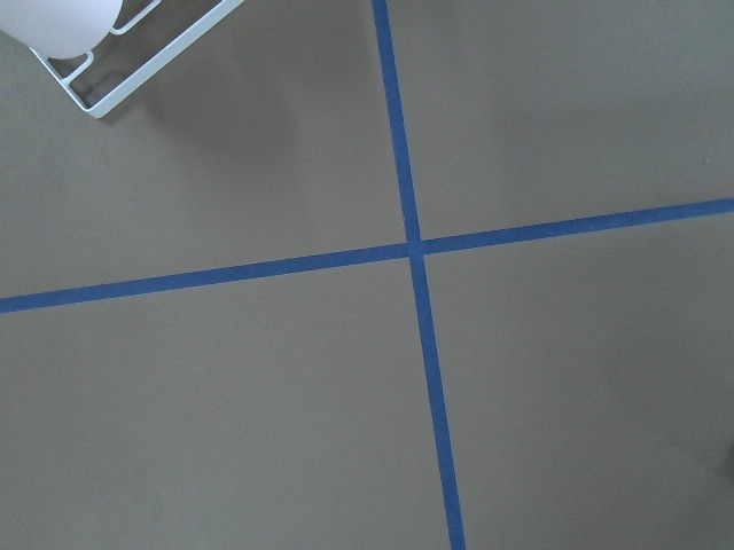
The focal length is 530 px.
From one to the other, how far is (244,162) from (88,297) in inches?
5.58

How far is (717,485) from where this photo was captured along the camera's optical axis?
35.5 centimetres

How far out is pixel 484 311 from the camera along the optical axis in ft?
1.185

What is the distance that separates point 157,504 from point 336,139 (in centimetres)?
27.7

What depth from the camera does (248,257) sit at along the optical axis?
36.5 cm

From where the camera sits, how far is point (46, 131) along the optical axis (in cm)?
37.0

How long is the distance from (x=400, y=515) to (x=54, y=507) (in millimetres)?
235

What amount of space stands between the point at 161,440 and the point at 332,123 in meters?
0.246

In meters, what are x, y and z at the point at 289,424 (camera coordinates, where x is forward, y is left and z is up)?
(0.360, 0.053, -0.099)

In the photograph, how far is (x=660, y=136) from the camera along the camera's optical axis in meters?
0.365

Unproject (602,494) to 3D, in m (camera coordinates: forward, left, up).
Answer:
(0.355, -0.157, -0.145)

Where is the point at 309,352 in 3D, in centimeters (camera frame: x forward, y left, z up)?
(36.2, 4.0, -5.1)

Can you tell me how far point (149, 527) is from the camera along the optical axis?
0.359m

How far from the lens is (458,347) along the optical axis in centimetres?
36.1

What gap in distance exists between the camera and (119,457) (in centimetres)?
36.1

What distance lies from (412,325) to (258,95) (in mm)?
191

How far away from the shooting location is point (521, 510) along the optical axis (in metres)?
0.356

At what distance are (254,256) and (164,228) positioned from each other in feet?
0.212
